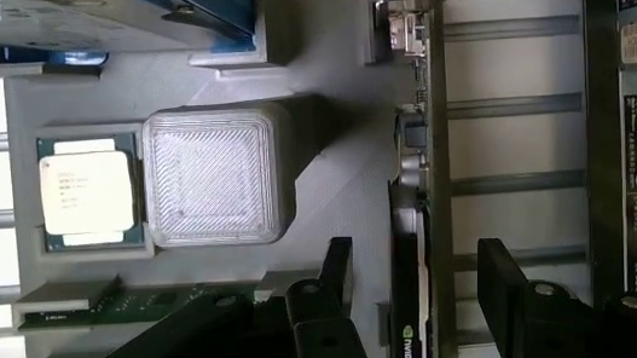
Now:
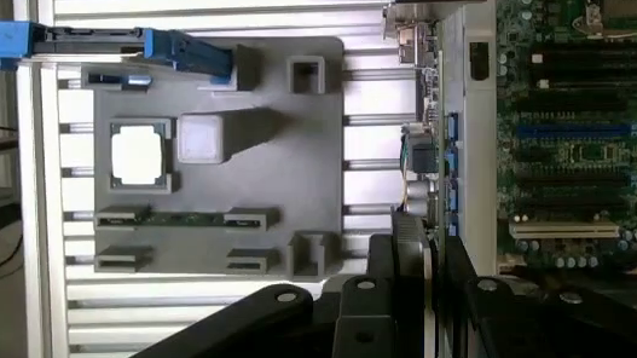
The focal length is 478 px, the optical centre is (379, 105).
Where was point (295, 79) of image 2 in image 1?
[374, 38]
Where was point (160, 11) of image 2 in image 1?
out of view
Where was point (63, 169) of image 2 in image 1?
out of view
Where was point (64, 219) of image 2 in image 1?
out of view
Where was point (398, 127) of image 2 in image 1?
[543, 115]
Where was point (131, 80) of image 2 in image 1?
[70, 58]
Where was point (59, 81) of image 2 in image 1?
out of view
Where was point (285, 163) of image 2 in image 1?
[354, 190]
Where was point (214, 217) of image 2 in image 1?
[235, 293]
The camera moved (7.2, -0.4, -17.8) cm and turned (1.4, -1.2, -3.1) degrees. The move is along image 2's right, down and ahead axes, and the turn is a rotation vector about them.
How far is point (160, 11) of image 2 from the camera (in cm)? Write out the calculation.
In image 1: out of view, so can't triangulate
Depth ≈ 42.1 cm
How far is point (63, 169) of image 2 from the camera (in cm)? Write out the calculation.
In image 1: out of view, so can't triangulate
Depth ≈ 42.5 cm
